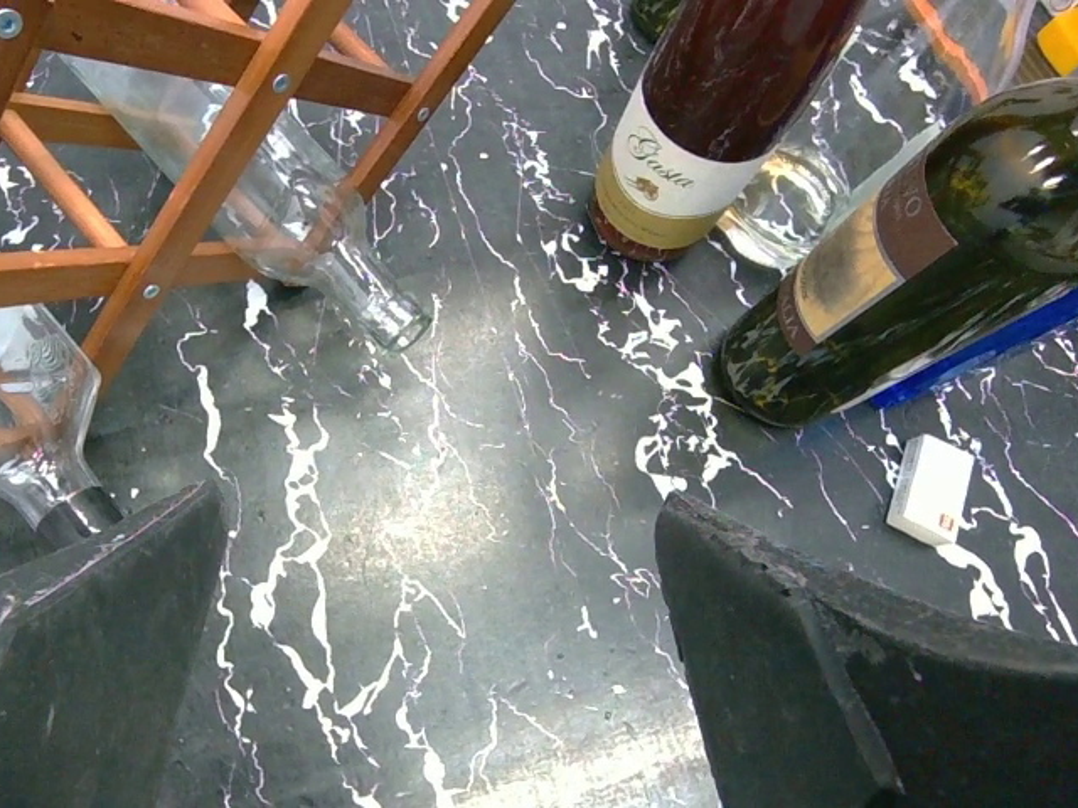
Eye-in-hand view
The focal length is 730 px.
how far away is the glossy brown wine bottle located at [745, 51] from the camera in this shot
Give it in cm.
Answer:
30.0
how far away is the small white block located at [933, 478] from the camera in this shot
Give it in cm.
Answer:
39.9
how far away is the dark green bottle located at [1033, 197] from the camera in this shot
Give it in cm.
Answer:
23.7
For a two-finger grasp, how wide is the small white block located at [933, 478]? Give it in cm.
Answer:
3.6
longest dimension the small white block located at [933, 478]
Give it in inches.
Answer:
2.3
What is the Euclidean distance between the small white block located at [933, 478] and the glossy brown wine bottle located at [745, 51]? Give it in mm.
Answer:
257
